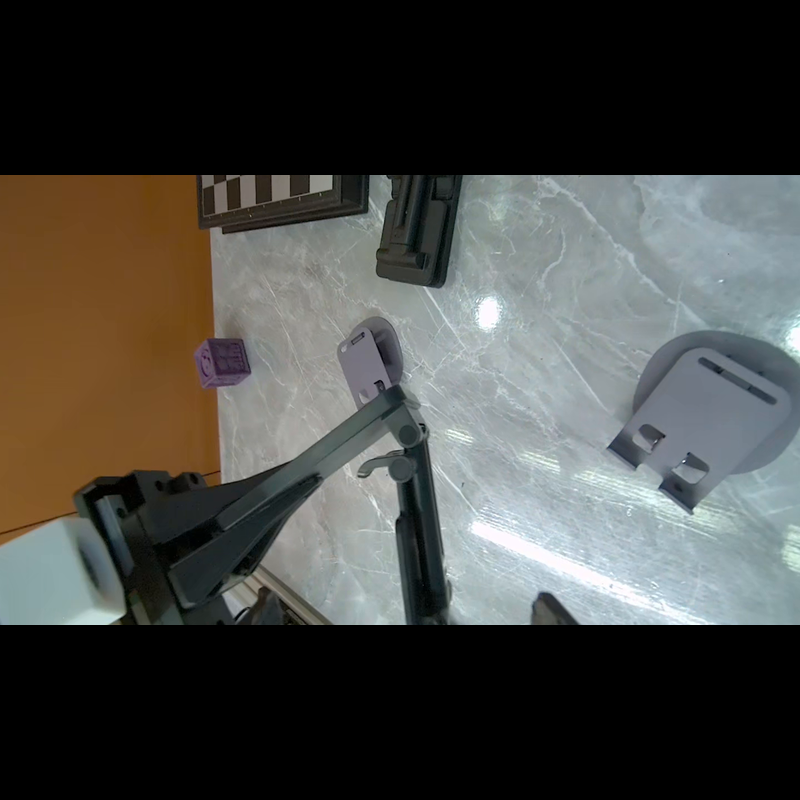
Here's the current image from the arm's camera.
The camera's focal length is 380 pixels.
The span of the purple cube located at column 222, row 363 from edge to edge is 7.7cm.
